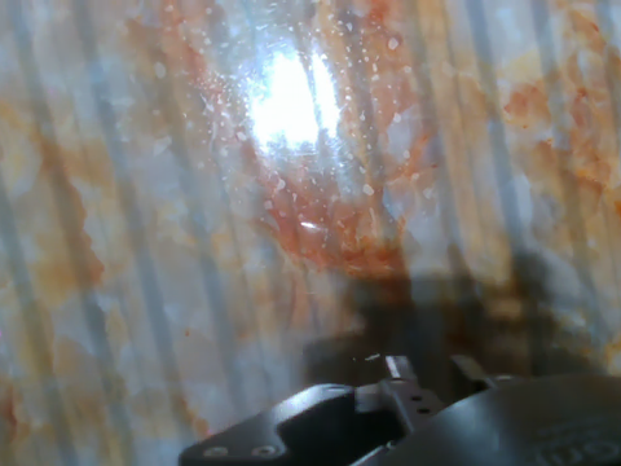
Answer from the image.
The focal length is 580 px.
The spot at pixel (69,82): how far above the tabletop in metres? It's 0.000 meters up.
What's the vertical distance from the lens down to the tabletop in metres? It's 0.429 meters up.
